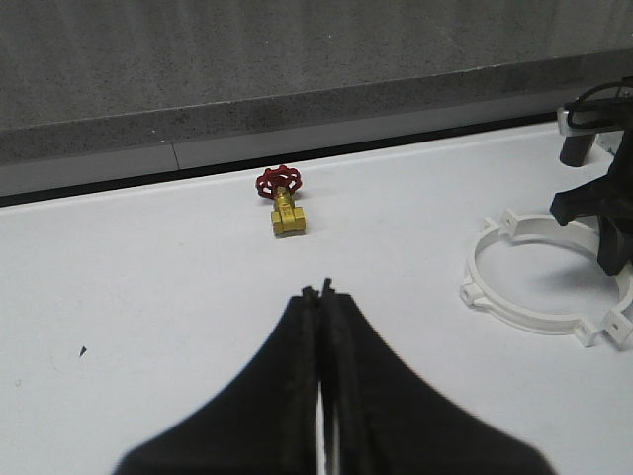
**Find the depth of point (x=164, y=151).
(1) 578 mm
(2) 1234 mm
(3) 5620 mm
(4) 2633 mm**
(1)

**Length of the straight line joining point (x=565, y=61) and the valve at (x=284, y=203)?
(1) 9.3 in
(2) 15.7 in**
(2)

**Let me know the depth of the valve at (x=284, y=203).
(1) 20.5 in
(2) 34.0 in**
(1)

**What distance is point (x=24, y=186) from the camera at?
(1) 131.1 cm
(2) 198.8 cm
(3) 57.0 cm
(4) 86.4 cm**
(3)

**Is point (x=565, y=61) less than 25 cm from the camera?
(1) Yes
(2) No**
(2)

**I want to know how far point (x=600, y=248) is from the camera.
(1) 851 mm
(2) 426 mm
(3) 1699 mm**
(2)

